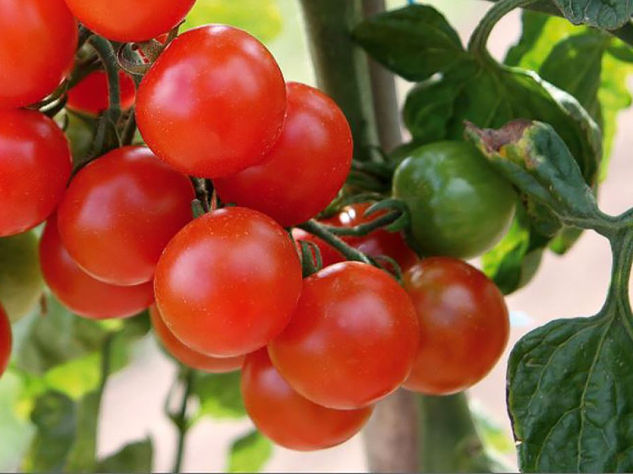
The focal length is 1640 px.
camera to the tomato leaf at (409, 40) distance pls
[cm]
about 40.0 cm

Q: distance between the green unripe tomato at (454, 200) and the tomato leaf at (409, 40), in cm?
about 5.5 cm

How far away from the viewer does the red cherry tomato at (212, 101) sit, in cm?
about 29.5 cm

